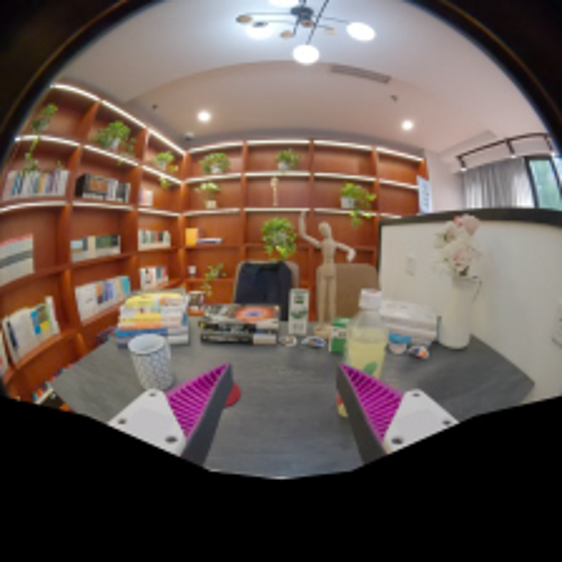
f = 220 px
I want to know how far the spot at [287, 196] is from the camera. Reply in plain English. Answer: The scene depth at the spot at [287, 196] is 2.53 meters.
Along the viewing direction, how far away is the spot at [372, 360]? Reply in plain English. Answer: The spot at [372, 360] is at a depth of 0.27 meters.
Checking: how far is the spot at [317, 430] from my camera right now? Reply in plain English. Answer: From the viewpoint of this photo, the spot at [317, 430] is 0.28 meters away.
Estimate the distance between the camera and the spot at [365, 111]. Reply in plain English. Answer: The distance between the camera and the spot at [365, 111] comes out to 1.62 meters.
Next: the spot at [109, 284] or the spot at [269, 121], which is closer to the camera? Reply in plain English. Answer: Out of the spot at [109, 284] and the spot at [269, 121], closest to the camera is the spot at [109, 284].
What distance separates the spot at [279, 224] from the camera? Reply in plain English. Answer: The photo places the spot at [279, 224] at a depth of 2.33 meters.
